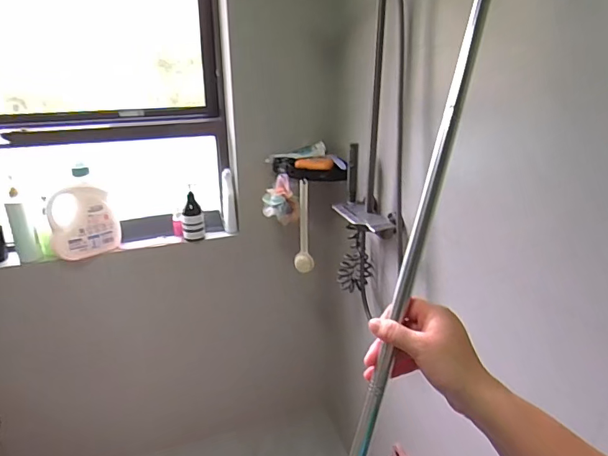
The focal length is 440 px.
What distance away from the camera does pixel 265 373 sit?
193.4 cm

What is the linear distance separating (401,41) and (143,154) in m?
0.921

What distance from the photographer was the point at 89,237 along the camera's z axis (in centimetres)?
143.5

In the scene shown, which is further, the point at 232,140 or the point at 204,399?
the point at 204,399

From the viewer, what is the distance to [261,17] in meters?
1.471

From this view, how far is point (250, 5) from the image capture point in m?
1.460

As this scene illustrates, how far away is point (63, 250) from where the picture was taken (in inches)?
54.87

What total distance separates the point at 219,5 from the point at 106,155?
60.2cm

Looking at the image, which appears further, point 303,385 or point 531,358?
point 303,385

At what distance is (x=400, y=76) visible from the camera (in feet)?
3.508

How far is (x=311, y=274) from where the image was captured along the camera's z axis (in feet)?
6.135

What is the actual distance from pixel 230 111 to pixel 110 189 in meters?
0.478

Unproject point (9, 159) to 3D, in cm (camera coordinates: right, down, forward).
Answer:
(-88.7, -20.7, 133.9)

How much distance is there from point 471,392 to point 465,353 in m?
0.037

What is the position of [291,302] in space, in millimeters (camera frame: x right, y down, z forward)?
(-55, 326, 1930)

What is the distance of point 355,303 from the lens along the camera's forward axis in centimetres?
164.0

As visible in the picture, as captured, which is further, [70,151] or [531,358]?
[70,151]

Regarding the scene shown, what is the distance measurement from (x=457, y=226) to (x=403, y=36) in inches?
18.90

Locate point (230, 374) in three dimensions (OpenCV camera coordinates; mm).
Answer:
(-321, 639, 1937)

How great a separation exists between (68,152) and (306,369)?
4.045 feet

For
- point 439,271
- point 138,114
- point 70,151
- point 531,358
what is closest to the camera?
point 531,358

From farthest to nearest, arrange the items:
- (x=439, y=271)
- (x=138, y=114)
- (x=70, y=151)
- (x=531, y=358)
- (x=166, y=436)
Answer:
1. (x=166, y=436)
2. (x=138, y=114)
3. (x=70, y=151)
4. (x=439, y=271)
5. (x=531, y=358)

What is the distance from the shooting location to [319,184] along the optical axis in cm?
175.1
